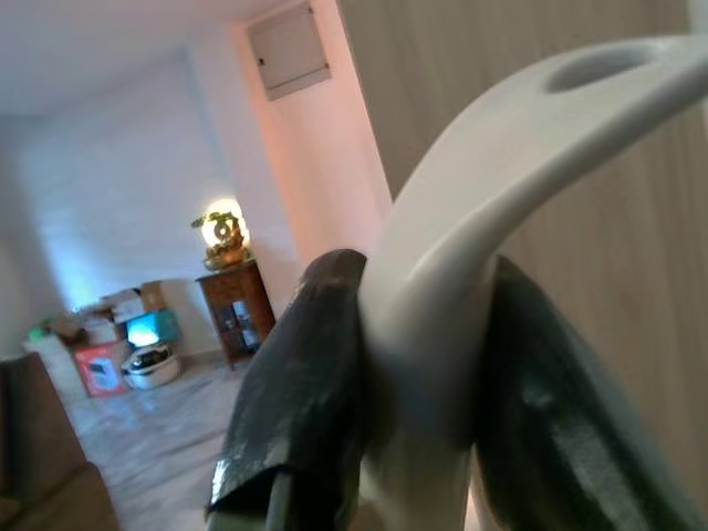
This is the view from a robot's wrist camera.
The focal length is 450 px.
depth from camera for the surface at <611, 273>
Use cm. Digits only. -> 81.1
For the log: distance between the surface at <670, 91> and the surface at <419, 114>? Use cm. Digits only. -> 79.0
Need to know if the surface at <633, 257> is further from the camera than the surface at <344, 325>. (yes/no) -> yes
